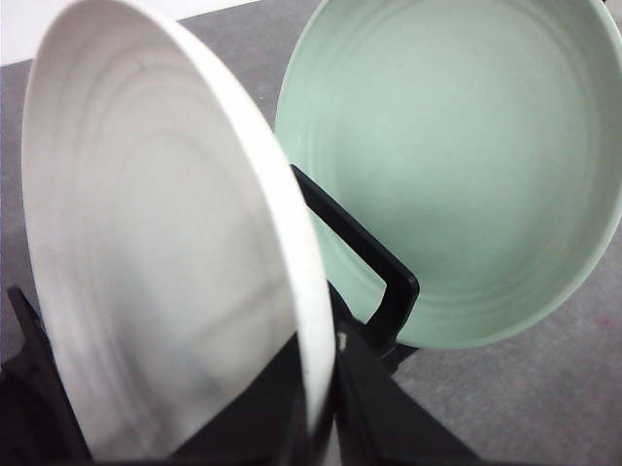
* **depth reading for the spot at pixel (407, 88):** 0.25 m
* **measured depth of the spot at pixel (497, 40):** 0.21 m
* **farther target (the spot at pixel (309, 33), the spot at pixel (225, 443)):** the spot at pixel (309, 33)
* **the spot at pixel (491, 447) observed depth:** 0.24 m
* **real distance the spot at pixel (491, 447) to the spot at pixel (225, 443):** 0.21 m
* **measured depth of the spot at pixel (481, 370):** 0.27 m
